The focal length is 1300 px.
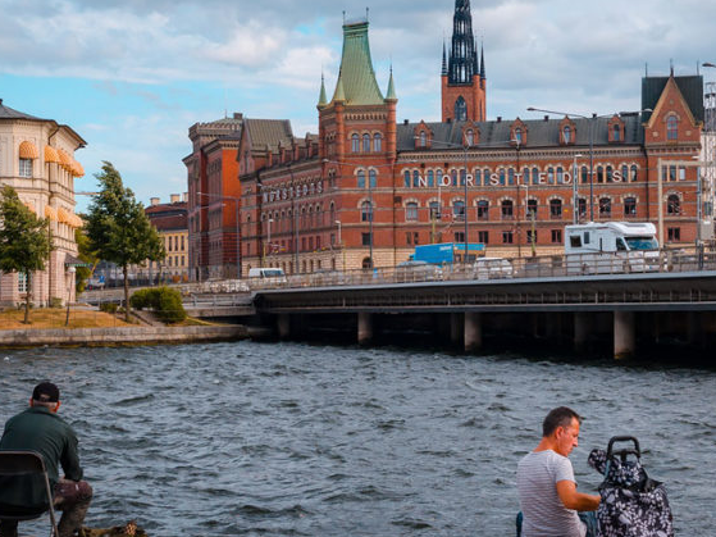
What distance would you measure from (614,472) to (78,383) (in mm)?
38653

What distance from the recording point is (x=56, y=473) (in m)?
12.9

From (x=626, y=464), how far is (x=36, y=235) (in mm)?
69378

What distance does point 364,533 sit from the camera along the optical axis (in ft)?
62.1

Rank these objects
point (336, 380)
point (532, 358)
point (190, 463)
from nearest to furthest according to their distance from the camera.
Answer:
1. point (190, 463)
2. point (336, 380)
3. point (532, 358)

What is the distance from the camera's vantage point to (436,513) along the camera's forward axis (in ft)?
66.4

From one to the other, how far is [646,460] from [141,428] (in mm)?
13560

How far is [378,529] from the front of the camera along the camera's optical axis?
19.2 metres

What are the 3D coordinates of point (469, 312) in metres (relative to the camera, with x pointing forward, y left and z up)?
(70.55, -6.06, -2.36)

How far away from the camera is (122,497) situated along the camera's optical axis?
2254cm

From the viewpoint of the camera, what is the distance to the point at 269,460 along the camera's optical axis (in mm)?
27218

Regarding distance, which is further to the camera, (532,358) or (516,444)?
(532,358)

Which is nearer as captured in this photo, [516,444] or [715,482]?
[715,482]

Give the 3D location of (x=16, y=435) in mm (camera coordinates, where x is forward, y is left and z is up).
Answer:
(12911, 3331, -1621)

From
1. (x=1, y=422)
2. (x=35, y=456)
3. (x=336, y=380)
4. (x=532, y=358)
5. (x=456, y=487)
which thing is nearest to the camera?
(x=35, y=456)

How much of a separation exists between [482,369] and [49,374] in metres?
17.6

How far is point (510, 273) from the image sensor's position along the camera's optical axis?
222 ft

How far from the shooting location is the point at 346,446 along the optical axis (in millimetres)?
29106

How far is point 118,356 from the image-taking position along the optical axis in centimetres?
6449

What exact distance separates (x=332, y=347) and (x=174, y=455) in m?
48.1

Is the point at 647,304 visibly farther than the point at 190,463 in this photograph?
Yes

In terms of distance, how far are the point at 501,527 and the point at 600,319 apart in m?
56.3

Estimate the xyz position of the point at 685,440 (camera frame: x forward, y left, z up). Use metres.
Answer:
(29.04, -7.36, -3.85)
